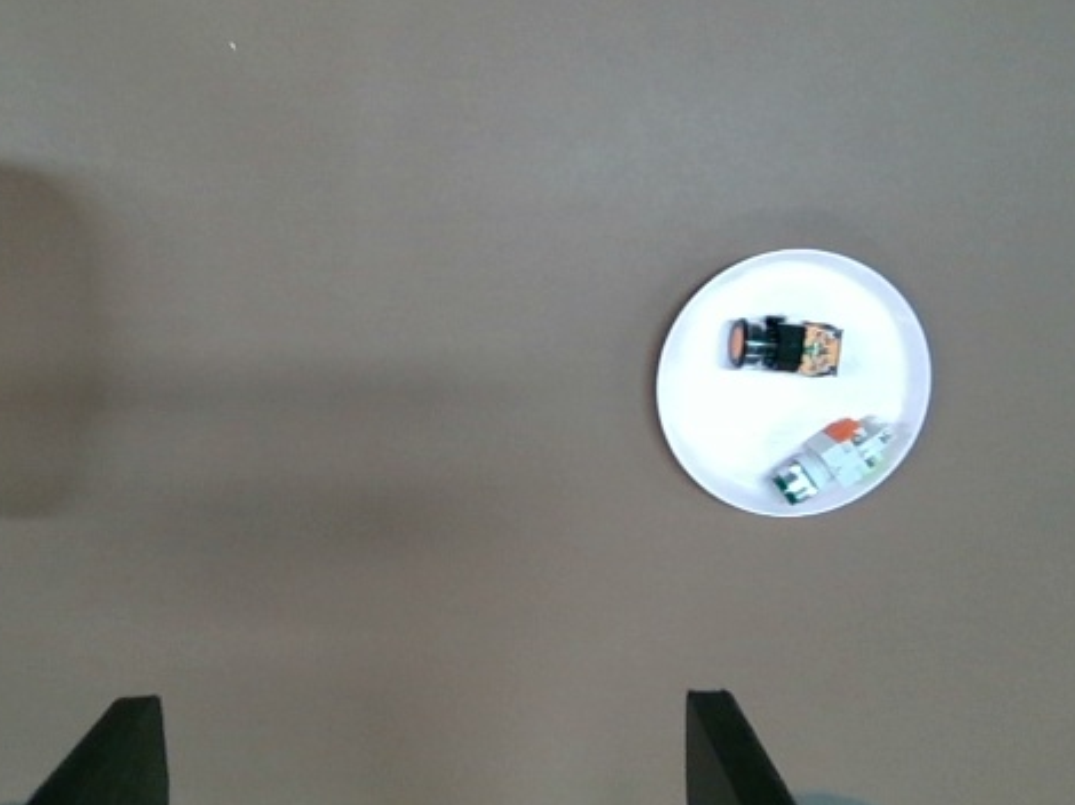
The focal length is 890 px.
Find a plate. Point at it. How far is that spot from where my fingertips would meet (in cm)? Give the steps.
Where the fingertips would meet: at (425, 709), depth ~ 16.4 cm
Plate: at (735, 424), depth ~ 62.1 cm
Forward = object depth - fingertip depth = 62.1 - 16.4 = 45.7 cm
Right of the fingertips ~ 18.7 cm
Down from the fingertips ~ -3.4 cm
Straight-line distance = sqrt(forward**2 + right**2 + down**2) = sqrt(45.7**2 + 18.7**2 + (-3.4)**2) = 49.5 cm
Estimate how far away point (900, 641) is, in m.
0.646
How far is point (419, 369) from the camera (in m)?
0.628
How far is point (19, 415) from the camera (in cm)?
64.5
